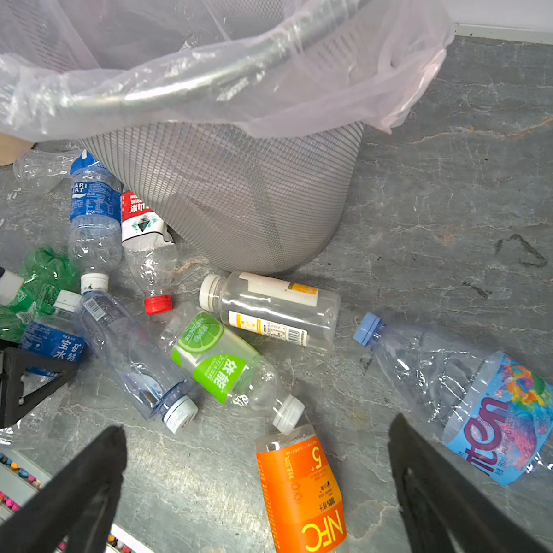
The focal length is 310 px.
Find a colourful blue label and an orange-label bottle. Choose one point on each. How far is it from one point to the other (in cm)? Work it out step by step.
Colourful blue label: pixel (499, 411), depth ~ 25.6 cm
Orange-label bottle: pixel (299, 483), depth ~ 26.2 cm
Offset in the image plane ~ 17.5 cm
Depth offset = 26.2 - 25.6 = 0.6 cm
Distance = sqrt(offset in the image plane**2 + depth offset**2) = sqrt(17.5**2 + 0.6**2) = 17.5 cm
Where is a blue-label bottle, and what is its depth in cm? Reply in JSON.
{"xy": [52, 342], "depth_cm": 35.3}
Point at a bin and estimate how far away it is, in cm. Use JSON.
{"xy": [231, 191], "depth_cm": 20.4}
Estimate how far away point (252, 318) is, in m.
0.319
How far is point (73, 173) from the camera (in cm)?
42.5
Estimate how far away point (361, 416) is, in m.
0.317
